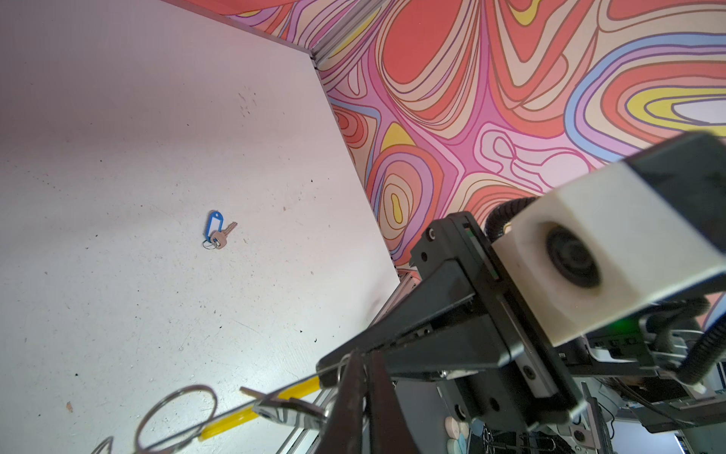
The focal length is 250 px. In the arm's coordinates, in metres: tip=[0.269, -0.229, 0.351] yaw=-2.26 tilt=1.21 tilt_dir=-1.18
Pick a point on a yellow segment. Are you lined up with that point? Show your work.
Yellow segment: at (308, 386)
Going straight down, the gripper lands at: (322, 371)
Gap right in the image: about 0.005 m (measured parallel to the ground, though from here the point appears left of the landing spot)
Gap up in the image: about -0.006 m
Image right, in the arm's axes = (cos(yaw), sin(yaw)) = (cos(-2.26), sin(-2.26)) = (-0.636, -0.772)
Image up, in the arm's axes = (-sin(yaw), cos(yaw)) = (0.772, -0.636)
Move = gap right * image right + gap up * image up = 0.005 * (-0.636, -0.772) + (-0.006) * (0.772, -0.636) = (-0.008, 0.000) m
New position = tip + move = (0.269, -0.229) + (-0.008, 0.000) = (0.261, -0.229) m
Length of the move = sqrt((-0.008)^2 + 0.000^2) = 0.008 m
Lined up (within 0.02 m)? 0.008 < 0.02, so yes
